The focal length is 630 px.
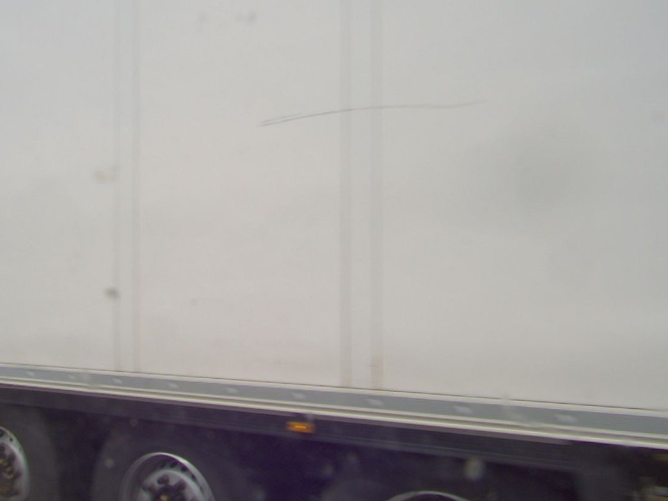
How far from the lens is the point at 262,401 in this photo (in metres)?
2.55

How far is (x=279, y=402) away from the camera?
8.21 feet

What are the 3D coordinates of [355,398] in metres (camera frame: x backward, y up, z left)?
(-2.33, -0.53, -0.08)

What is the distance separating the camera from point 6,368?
128 inches

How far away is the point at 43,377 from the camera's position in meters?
3.12

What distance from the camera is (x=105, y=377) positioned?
2944mm

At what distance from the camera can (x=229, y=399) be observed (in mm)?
2641

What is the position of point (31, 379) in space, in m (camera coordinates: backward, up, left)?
(-3.15, -0.65, 1.61)

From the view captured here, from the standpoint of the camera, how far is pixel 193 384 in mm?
2760

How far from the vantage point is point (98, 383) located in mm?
2964

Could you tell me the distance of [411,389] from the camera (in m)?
2.28
